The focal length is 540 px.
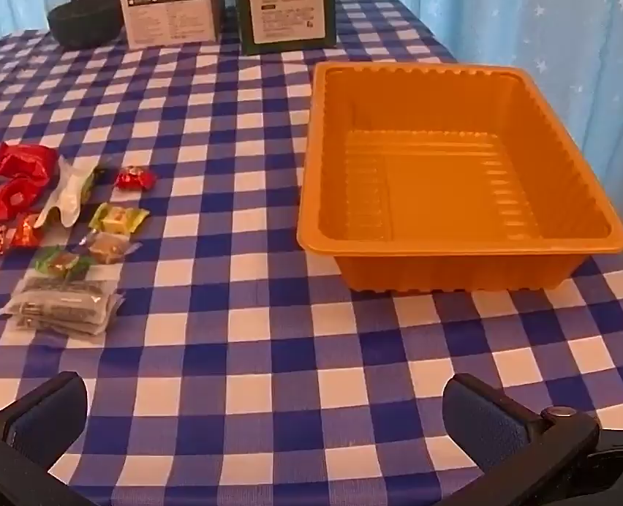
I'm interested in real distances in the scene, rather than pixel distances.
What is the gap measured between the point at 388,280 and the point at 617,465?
295 millimetres

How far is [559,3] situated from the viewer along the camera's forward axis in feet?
2.863

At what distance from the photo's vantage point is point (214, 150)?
1.735ft

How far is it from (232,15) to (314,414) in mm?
721

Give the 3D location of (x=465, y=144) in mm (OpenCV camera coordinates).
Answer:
(155, -107, 527)

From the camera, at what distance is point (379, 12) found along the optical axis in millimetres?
826

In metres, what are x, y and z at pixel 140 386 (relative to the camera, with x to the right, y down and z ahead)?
(-0.107, 0.085, 0.328)

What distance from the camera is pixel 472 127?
1.761ft

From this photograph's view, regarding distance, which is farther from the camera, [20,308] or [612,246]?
[20,308]

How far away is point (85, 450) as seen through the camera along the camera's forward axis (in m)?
0.291

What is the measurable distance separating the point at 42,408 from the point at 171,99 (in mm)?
569

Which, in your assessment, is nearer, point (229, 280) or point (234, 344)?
point (234, 344)

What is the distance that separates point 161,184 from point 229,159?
7.0 cm

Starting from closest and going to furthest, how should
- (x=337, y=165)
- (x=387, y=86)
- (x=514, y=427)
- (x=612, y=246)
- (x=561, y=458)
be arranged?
(x=561, y=458)
(x=514, y=427)
(x=612, y=246)
(x=337, y=165)
(x=387, y=86)

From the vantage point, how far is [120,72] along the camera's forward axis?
68.7 centimetres

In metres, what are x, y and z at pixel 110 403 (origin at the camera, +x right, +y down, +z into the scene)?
(-0.124, 0.094, 0.317)

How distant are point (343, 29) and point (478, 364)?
0.585 meters

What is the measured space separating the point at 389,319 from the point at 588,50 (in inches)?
33.24

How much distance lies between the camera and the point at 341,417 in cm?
31.2

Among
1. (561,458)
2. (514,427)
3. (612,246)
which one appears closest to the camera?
(561,458)

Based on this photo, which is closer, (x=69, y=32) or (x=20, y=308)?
(x=20, y=308)

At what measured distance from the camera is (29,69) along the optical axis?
28.65 inches

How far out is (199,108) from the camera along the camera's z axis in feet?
1.942
